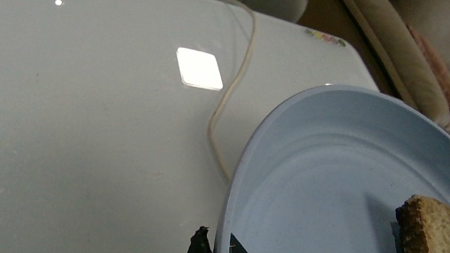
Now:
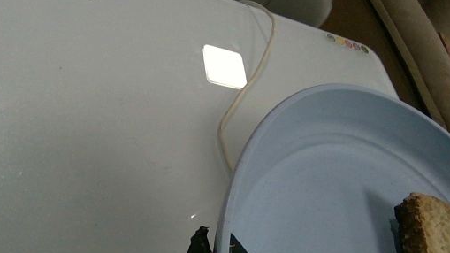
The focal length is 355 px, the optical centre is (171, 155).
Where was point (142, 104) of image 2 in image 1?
[127, 109]
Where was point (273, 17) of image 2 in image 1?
[253, 14]
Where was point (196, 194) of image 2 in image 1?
[191, 199]
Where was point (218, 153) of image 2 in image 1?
[209, 155]
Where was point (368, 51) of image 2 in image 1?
[345, 45]
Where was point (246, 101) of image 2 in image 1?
[232, 100]
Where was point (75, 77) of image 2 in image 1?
[54, 83]
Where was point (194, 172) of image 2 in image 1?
[187, 176]
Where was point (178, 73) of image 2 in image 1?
[161, 75]
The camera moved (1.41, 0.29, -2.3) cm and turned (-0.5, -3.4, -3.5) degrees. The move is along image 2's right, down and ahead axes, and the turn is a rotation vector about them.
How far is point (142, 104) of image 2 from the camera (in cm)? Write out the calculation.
Same point in image 1: (127, 109)
Lens distortion: small
Corrected for the turn = (127, 109) rotated by (0.5, 3.4, 3.5) degrees = (151, 104)
Disparity in x = 151 - 142 = 9 px, too small to triangulate
Estimated depth: about 48.3 cm
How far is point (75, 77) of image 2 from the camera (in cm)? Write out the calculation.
Same point in image 1: (54, 83)
Lens distortion: small
Corrected for the turn = (54, 83) rotated by (0.5, 3.4, 3.5) degrees = (81, 75)
Disparity in x = 81 - 75 = 6 px, too small to triangulate
Estimated depth: about 46.0 cm
